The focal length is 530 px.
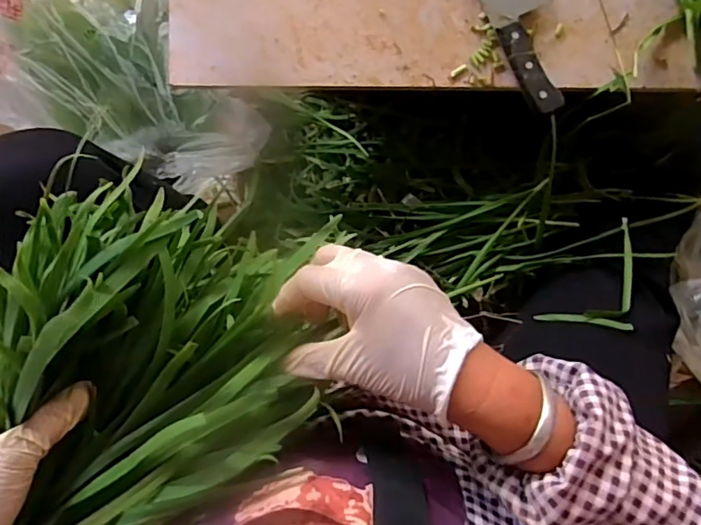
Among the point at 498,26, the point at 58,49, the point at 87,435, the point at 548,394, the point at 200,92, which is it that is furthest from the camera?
the point at 200,92

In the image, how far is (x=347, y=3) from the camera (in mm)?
525

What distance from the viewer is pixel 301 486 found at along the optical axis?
31.0cm

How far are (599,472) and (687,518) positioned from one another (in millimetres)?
68

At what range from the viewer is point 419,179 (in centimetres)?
60.5

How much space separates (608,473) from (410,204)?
364 mm

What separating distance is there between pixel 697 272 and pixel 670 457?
41.6 cm

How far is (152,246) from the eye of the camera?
12.61 inches

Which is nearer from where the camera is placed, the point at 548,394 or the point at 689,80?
the point at 548,394

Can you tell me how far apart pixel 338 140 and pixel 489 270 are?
29.5cm

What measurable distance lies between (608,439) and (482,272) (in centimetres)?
31.4

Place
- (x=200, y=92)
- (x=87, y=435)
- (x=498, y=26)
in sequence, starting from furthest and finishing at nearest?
(x=200, y=92)
(x=498, y=26)
(x=87, y=435)

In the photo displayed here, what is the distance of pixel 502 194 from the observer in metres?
0.588

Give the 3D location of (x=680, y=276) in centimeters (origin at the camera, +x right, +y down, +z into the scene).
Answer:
(43.5, 1.7, 68.1)

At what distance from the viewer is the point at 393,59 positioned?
1.718 ft

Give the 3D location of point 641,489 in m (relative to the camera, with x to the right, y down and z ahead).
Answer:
(0.169, 0.130, 0.307)

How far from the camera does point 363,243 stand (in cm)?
62.5

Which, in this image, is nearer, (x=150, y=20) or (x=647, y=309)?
(x=647, y=309)

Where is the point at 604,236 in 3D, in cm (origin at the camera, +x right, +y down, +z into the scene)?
(27.9, -3.0, 56.6)

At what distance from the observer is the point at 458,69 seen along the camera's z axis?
0.520m

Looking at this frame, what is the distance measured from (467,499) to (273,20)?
0.462 meters

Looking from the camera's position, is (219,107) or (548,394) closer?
(548,394)

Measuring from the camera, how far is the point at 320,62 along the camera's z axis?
0.525m
